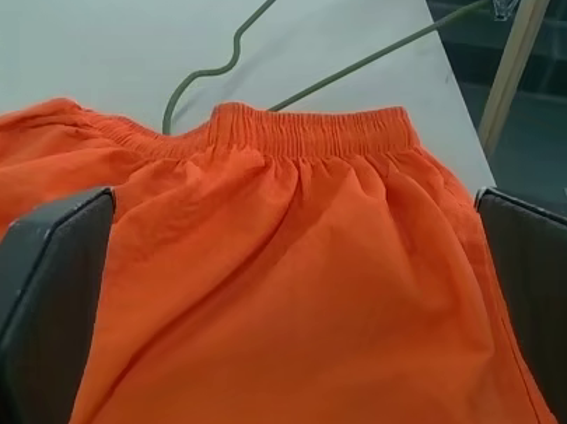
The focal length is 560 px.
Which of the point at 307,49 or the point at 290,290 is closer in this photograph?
the point at 290,290

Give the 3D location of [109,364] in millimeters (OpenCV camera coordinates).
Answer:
(-75, 65, 234)

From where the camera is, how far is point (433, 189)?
0.935 ft

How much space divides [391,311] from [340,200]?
0.062m

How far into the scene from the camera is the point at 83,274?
0.273 ft

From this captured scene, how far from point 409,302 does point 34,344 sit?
0.663 ft

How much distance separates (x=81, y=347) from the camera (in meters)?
0.085

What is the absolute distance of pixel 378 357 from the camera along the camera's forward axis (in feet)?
0.785

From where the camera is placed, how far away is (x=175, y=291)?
25.3 centimetres

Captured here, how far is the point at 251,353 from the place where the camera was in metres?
0.241

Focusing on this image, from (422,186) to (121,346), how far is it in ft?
0.541

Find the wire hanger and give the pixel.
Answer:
[356, 9]

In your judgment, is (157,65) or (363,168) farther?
(157,65)

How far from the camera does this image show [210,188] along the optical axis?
0.284 metres

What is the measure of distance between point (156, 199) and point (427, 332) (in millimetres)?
144

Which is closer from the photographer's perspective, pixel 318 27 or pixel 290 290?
pixel 290 290

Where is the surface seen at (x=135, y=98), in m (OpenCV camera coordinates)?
(-0.107, -0.082, 0.385)

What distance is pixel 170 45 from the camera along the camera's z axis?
1.414 feet
